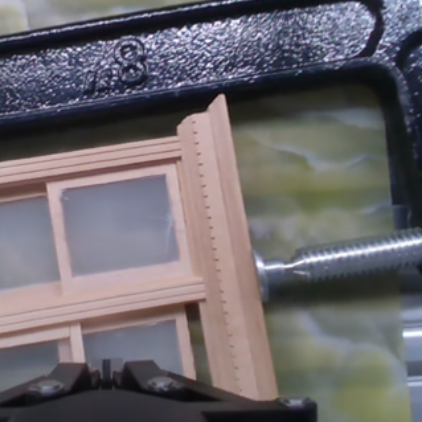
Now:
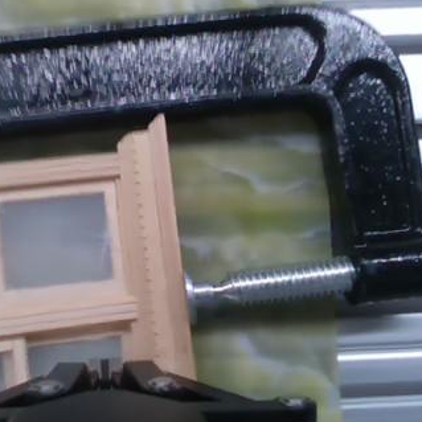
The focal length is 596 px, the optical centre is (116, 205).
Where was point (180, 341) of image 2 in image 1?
[252, 320]
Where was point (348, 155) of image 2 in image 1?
[415, 125]
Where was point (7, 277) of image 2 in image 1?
[73, 263]
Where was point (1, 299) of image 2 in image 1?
[69, 285]
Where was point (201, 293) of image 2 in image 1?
[272, 270]
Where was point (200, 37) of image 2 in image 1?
[254, 16]
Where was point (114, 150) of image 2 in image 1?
[174, 132]
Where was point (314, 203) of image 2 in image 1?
[374, 178]
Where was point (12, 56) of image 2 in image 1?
[67, 45]
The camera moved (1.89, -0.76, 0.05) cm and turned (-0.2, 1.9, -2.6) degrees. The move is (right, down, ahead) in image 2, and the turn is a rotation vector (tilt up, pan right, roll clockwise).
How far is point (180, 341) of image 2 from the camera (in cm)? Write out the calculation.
In image 1: (252, 320)
Lens distortion: small
Corrected for the turn = (252, 320) rotated by (0.2, -1.9, 2.6) degrees = (226, 323)
Shift in x = 226 - 180 = 46 px
Pixels from centre = 226 - 116 = 110 px
Depth = (focal length * move right - pixels from centre * move ahead) / shift = (596 * 1.89 - 110 * 0.05) / 46 = (1126.44 - 5.5) / 46 = 1120.94 / 46 = 24.4 cm
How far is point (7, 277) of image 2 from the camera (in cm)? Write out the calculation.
In image 1: (73, 263)
Lens distortion: small
Corrected for the turn = (73, 263) rotated by (0.2, -1.9, 2.6) degrees = (51, 259)
Shift in x = 51 - 7 = 44 px
Pixels from centre = 51 - 116 = -65 px
Depth = (focal length * move right - pixels from centre * move ahead) / shift = (596 * 1.89 - (-65) * 0.05) / 44 = (1126.44 - (-3.25)) / 44 = 1129.69 / 44 = 25.7 cm
